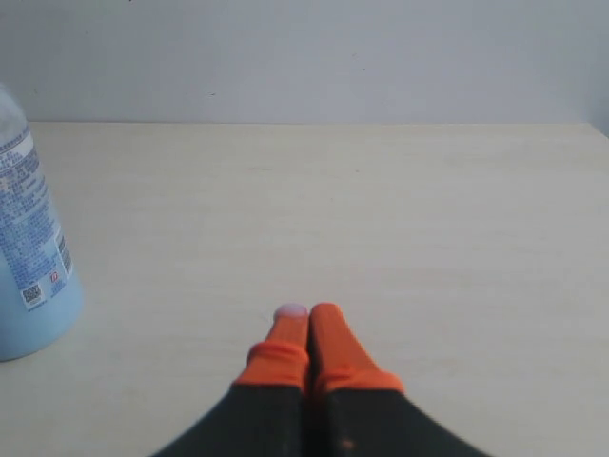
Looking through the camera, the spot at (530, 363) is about 0.332 metres away.
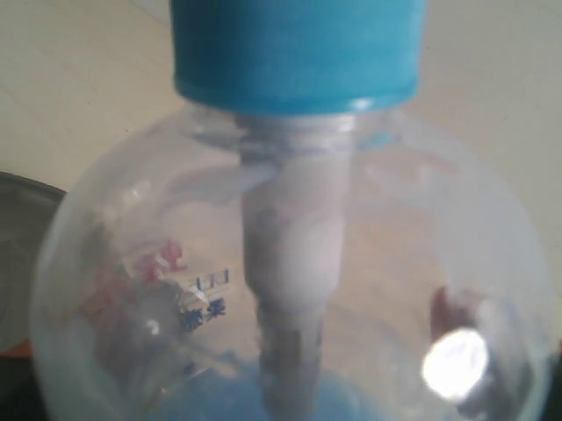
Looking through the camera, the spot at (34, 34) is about 0.430 metres away.
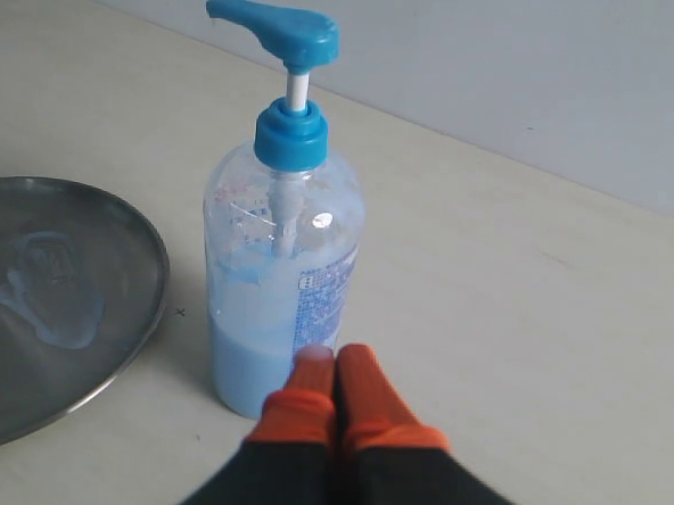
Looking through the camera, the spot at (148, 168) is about 0.548 metres away.
